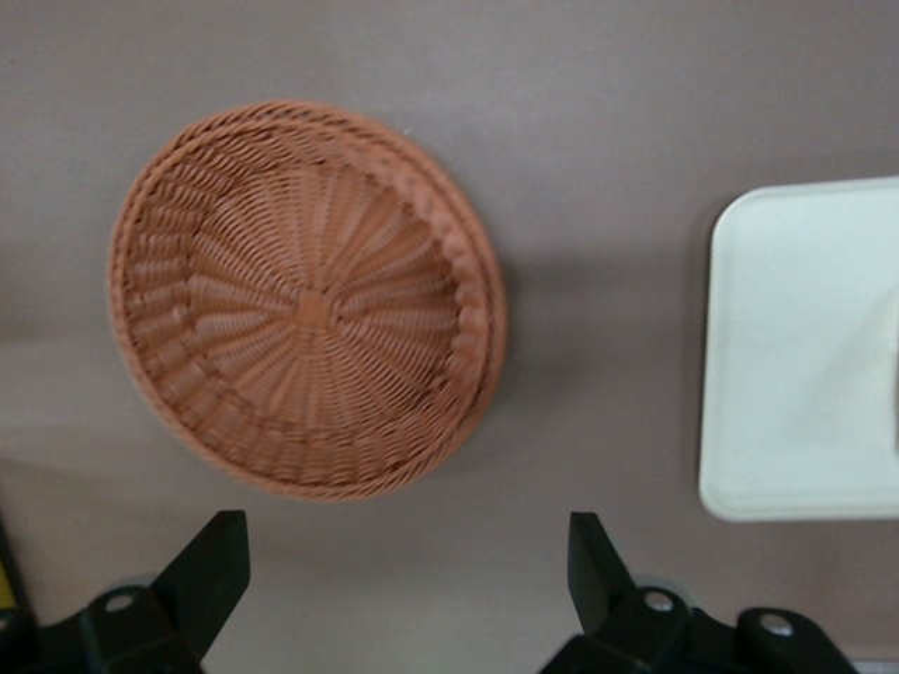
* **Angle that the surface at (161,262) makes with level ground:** 58 degrees
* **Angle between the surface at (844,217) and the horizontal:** 1 degree
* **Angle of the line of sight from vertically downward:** 18 degrees
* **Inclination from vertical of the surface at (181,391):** 31 degrees
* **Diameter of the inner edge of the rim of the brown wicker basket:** 11 inches
